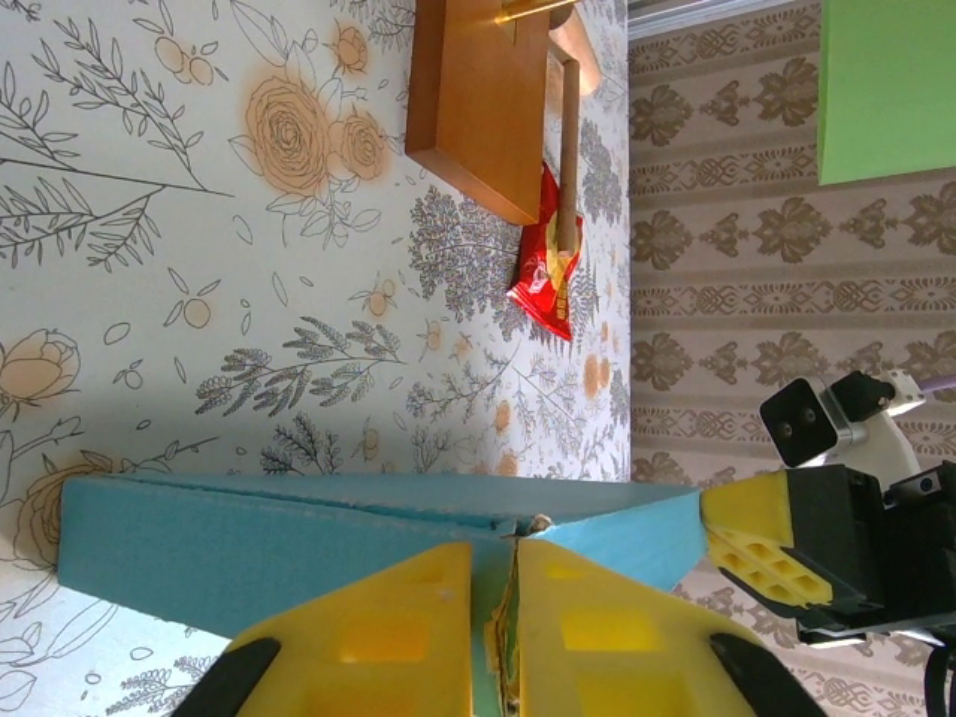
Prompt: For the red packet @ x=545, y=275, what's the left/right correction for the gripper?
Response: right 39 mm

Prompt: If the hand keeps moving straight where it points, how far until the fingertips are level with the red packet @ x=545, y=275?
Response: 307 mm

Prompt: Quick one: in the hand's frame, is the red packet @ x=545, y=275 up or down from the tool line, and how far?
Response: down 48 mm

